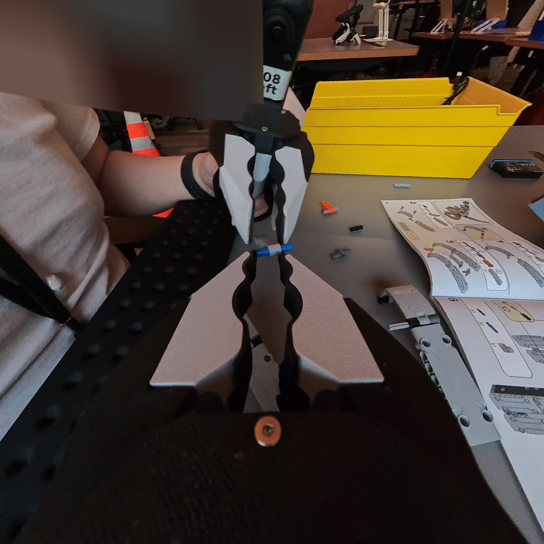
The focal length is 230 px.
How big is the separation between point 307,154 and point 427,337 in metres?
0.18

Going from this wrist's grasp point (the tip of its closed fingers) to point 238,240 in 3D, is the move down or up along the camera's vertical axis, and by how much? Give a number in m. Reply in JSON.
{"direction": "up", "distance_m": 0.027}

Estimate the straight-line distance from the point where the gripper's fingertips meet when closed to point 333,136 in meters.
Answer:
0.30

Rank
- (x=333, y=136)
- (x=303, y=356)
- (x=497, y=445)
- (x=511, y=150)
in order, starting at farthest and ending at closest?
(x=511, y=150) → (x=333, y=136) → (x=497, y=445) → (x=303, y=356)

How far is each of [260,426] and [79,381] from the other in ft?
0.58

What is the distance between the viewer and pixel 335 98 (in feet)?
1.57

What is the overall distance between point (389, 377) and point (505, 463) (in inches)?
5.98

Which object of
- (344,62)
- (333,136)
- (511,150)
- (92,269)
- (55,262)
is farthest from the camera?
(344,62)

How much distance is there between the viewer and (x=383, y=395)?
0.06 metres

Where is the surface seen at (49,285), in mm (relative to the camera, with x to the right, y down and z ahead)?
(-176, 11, 180)

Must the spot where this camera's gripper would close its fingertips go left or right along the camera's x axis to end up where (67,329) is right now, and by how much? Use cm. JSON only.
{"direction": "left", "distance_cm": 17.4}

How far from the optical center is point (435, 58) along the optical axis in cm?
329.9

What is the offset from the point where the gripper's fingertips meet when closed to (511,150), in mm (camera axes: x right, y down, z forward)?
(457, -217, 281)

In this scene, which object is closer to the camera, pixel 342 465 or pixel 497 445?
pixel 342 465

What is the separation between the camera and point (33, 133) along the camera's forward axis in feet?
0.59

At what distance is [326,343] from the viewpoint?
0.07 m

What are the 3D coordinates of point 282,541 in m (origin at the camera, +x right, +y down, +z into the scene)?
(0.002, 0.044, 0.037)

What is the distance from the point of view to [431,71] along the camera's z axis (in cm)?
330.7

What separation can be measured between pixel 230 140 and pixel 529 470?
294mm

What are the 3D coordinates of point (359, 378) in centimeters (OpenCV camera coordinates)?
(2.5, 3.0, 6.5)

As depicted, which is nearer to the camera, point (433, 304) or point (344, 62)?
point (433, 304)

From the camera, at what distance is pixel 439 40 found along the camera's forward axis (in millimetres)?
2979

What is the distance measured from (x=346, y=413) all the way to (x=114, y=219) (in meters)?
0.55

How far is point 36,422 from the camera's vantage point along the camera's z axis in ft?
0.47

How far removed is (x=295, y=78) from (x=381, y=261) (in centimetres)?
168.7

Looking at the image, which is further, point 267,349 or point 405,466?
point 267,349

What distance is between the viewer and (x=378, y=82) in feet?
1.48
